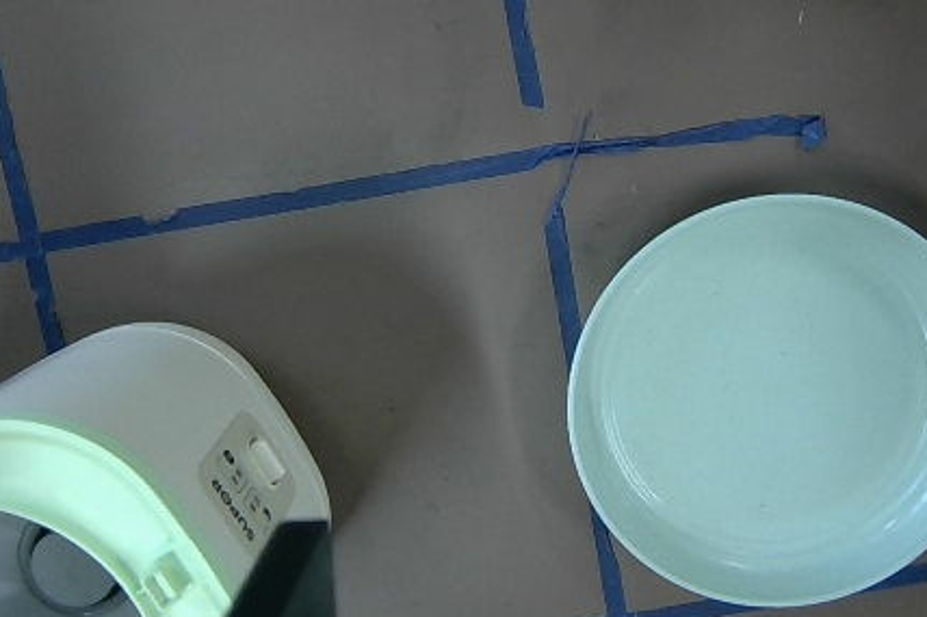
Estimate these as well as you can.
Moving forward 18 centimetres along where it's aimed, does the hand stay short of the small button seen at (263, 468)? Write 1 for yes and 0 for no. 1
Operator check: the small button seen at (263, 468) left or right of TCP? left
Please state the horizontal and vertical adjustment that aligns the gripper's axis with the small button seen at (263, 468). left: 13.2 centimetres, down: 8.4 centimetres
